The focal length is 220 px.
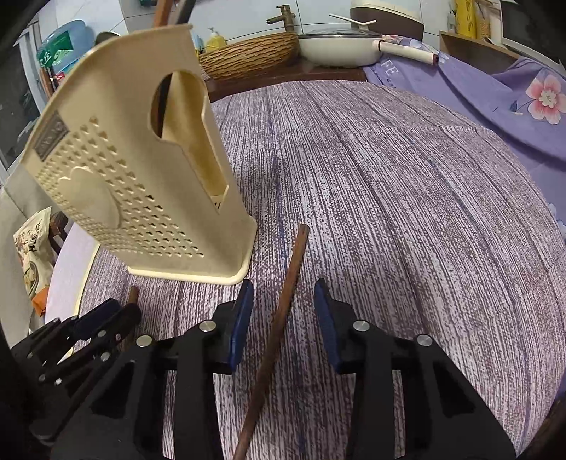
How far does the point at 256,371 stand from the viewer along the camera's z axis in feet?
0.354

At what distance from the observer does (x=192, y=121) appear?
0.331 ft

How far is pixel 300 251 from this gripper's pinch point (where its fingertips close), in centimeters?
3.4

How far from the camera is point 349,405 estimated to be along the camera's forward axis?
0.278ft

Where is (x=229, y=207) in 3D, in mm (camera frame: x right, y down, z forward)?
(-33, -13, 133)

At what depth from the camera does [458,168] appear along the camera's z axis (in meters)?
0.175

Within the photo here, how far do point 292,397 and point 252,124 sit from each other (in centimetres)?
34.2

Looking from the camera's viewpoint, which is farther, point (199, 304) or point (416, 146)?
point (416, 146)

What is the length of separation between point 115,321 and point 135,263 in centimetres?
5.7

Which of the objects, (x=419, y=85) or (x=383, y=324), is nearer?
(x=383, y=324)

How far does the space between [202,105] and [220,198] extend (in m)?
0.056

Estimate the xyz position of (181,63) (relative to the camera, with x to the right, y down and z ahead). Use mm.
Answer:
(-46, -74, 69)

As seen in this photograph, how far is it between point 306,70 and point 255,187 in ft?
1.879

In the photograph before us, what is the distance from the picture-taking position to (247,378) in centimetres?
10.6

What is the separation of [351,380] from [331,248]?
0.090 meters

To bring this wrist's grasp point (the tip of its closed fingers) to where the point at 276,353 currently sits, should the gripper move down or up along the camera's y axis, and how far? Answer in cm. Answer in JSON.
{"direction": "down", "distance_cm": 3.7}

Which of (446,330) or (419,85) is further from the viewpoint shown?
(419,85)

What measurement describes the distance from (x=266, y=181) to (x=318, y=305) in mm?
142

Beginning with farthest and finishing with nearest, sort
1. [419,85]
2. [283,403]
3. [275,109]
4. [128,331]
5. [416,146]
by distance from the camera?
[419,85]
[275,109]
[416,146]
[128,331]
[283,403]

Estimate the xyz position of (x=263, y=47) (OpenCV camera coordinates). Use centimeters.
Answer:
(-6.1, -57.1, 51.2)

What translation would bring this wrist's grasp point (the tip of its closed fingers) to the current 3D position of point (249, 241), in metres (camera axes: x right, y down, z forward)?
(-0.026, -0.027, 0.034)

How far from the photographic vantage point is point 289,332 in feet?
0.396

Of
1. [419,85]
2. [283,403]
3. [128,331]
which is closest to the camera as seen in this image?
[283,403]

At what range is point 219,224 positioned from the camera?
0.391ft

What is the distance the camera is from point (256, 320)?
129 millimetres

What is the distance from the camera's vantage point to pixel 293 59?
24.64 inches

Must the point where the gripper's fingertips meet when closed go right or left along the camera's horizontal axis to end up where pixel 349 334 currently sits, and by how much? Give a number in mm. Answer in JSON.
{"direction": "right", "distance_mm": 24}
